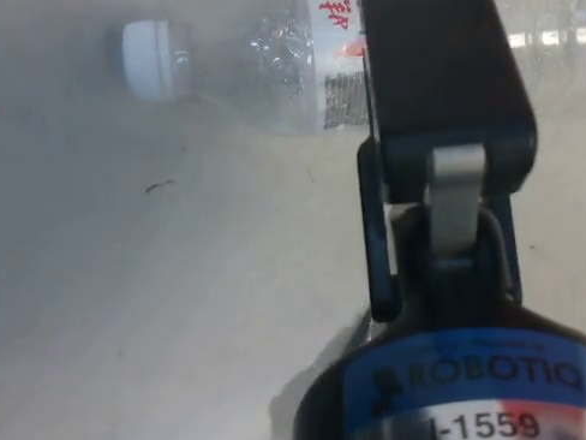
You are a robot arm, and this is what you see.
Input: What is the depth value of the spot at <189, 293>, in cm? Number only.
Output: 42.2
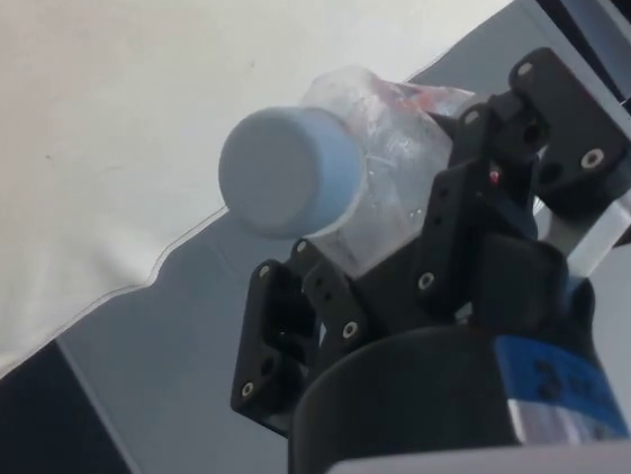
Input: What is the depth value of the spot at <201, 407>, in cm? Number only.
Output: 136.9
